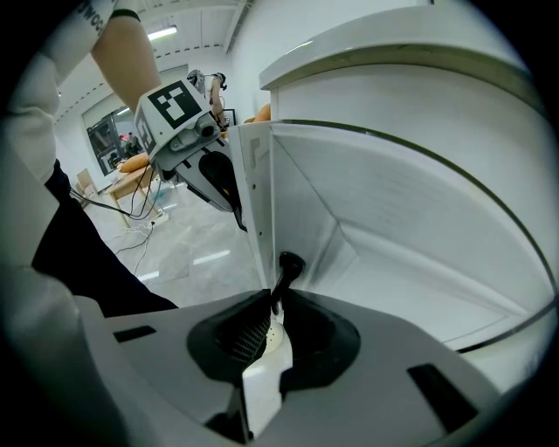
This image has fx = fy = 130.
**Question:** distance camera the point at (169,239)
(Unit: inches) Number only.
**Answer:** 35.6

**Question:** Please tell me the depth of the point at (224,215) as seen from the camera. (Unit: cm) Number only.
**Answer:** 108.1

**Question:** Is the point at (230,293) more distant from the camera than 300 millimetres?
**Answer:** Yes

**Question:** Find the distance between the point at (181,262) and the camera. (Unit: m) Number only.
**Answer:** 0.756

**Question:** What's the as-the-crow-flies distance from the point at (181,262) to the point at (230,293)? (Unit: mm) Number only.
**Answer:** 440

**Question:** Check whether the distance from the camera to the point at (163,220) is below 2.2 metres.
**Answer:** Yes

